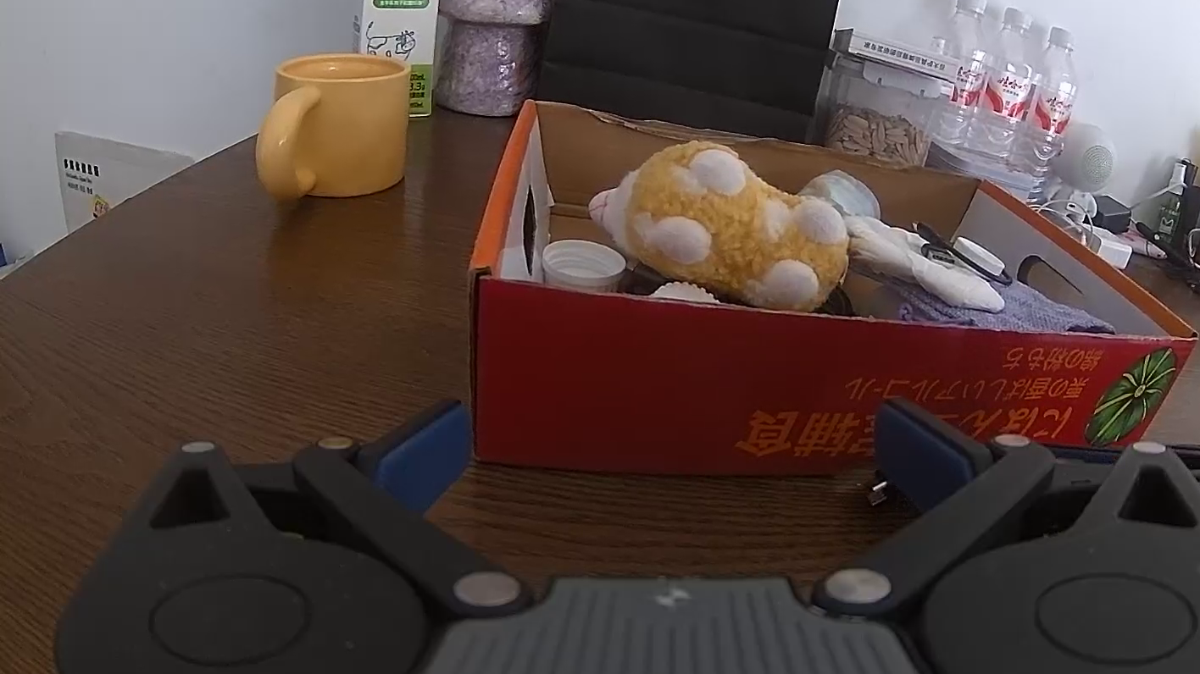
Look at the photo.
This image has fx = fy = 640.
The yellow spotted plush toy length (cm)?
around 10.1cm

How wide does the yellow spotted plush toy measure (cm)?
The yellow spotted plush toy: about 5.3cm.

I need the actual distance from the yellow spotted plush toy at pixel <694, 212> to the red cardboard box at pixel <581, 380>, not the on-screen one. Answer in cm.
9.6cm or so.

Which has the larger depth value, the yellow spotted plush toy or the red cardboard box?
The yellow spotted plush toy, by depth.

